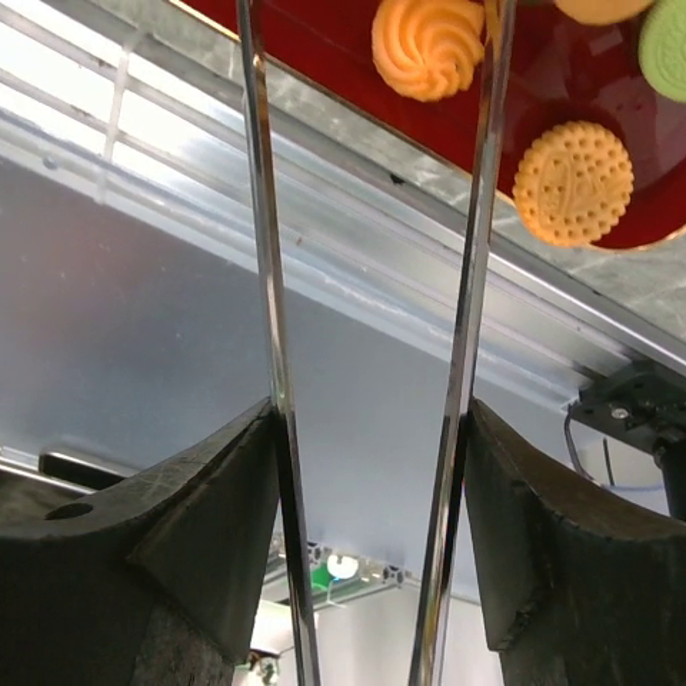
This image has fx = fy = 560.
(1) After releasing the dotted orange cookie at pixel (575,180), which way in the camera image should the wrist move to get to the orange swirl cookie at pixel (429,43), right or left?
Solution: left
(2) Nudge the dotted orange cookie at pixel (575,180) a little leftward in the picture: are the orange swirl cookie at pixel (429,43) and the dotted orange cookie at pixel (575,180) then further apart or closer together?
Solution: closer together
